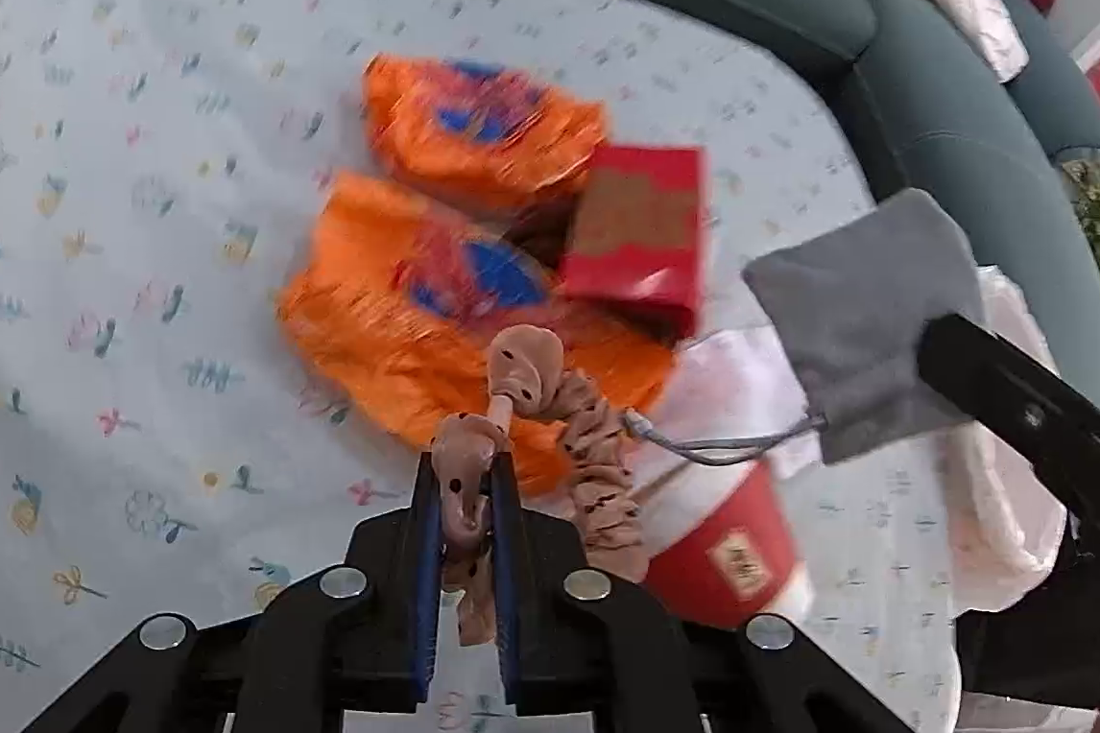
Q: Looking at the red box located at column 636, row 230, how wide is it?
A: Probably around 5.3 centimeters.
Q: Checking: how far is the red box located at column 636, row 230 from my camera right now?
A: It's roughly 22.7 centimeters from the lens.
